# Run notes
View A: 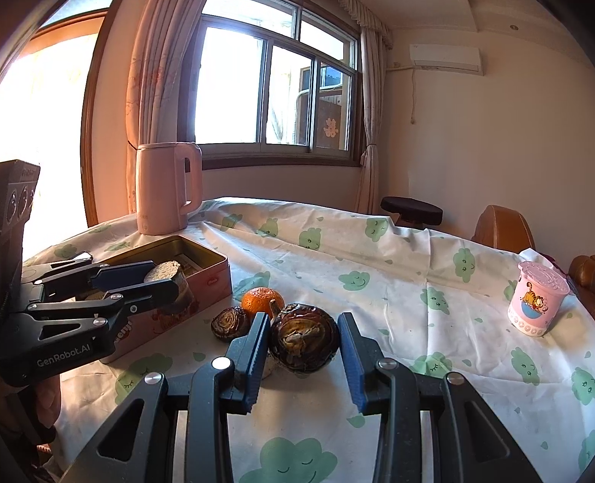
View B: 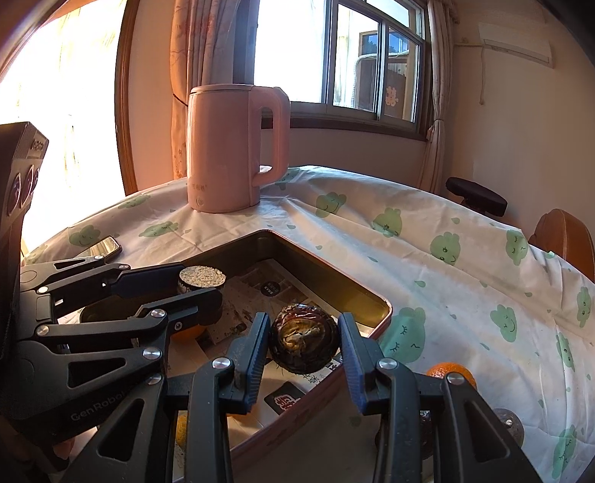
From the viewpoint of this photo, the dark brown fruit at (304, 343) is 0.099 metres away.
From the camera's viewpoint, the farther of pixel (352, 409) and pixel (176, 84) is pixel (176, 84).
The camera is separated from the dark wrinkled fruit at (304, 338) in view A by 0.100 metres.
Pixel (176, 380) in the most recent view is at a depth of 0.066 metres.
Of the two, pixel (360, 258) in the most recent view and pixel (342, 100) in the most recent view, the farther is pixel (342, 100) in the most recent view.
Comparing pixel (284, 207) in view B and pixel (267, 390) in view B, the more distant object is pixel (284, 207) in view B.
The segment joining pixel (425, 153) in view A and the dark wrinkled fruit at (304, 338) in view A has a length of 2.557 metres.
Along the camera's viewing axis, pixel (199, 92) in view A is 1.101 metres out.
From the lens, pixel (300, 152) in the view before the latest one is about 1.818 metres away.
